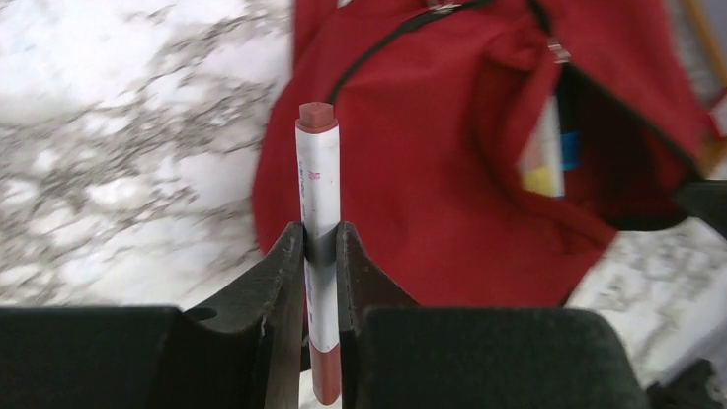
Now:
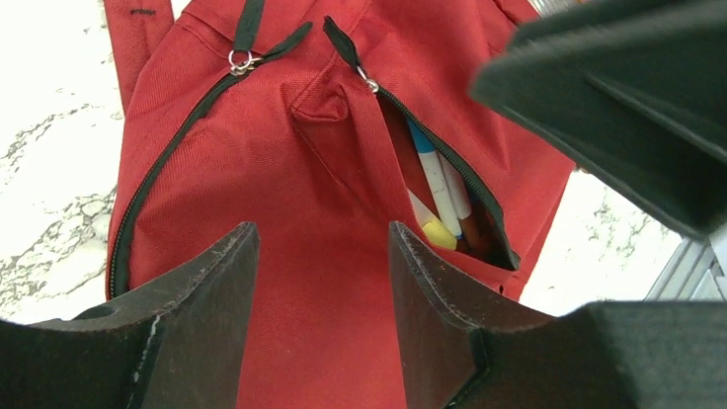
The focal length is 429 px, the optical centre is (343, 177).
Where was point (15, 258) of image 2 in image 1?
[196, 115]
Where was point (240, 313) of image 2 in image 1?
on the gripper
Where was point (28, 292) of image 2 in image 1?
[198, 144]
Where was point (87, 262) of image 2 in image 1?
[241, 135]
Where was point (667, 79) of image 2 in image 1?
out of view
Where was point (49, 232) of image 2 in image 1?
[222, 103]
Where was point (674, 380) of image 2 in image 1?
on the gripper
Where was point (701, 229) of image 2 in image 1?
moved
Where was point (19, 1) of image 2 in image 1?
out of view
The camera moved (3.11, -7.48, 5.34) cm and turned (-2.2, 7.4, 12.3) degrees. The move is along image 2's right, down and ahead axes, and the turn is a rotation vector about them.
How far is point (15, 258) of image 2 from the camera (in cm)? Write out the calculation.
In image 1: (196, 115)
Lens distortion: small
Without the rotation = (196, 115) rotated by (2.2, -7.4, -12.3) degrees = (118, 135)
Shift in y = 135 - 258 = -123 px
Pixels from centre = 135 - 177 = -42 px
Depth = (focal length × move down - pixels from centre × move ahead) / shift = (429 × (-7.48) - (-42) × 5.34) / (-123) = (-3208.92 - (-224.28)) / (-123) = -2984.64 / (-123) = 24.3 cm
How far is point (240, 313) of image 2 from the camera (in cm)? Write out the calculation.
In image 1: it moves with the camera, so can't triangulate
Depth ≈ 11.9 cm
